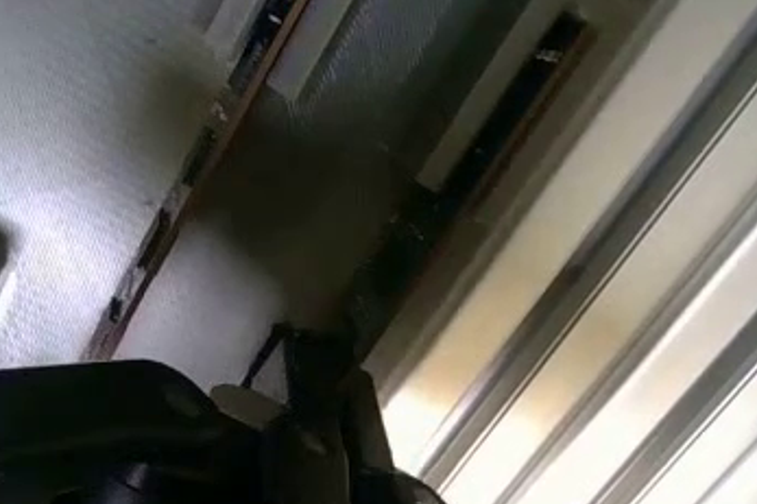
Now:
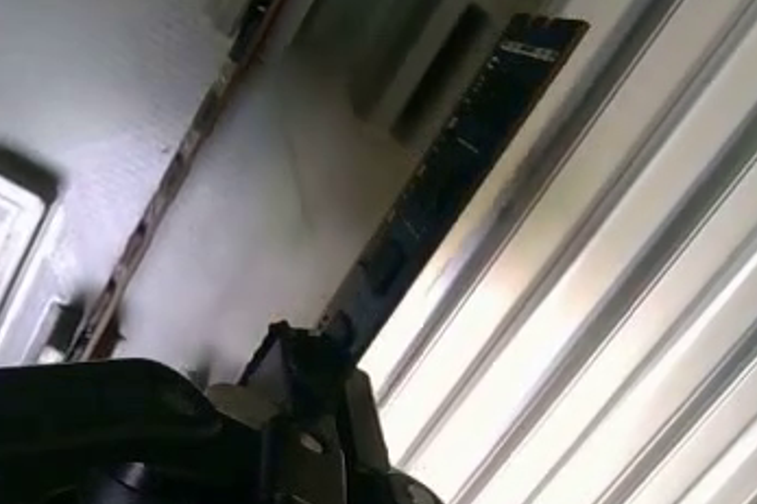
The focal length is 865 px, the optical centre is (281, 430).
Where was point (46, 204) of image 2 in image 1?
out of view
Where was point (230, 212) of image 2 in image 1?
[231, 280]
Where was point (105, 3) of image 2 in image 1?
[65, 11]
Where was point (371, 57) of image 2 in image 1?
[417, 82]
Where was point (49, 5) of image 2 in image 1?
out of view
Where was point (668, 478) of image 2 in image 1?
out of view
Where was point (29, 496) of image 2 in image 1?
on the gripper
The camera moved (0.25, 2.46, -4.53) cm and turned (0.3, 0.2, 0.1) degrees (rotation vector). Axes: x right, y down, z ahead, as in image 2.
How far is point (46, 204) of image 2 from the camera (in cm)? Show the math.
Match in image 1: out of view, so can't triangulate
Depth ≈ 19.8 cm
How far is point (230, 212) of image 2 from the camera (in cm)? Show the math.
Match in image 1: (231, 280)
Lens distortion: small
With the camera's turn undone = (231, 280) rotated by (-0.3, -0.2, -0.1) degrees = (228, 285)
Disparity in y = 285 - 212 = 73 px
Pixels from centre = 285 - 430 = -145 px
Depth = (focal length * move down - pixels from centre * move ahead) / disparity = (865 * 2.46 - (-145) * (-4.53)) / 73 = (2127.9 - 656.85) / 73 = 1471.05 / 73 = 20.2 cm
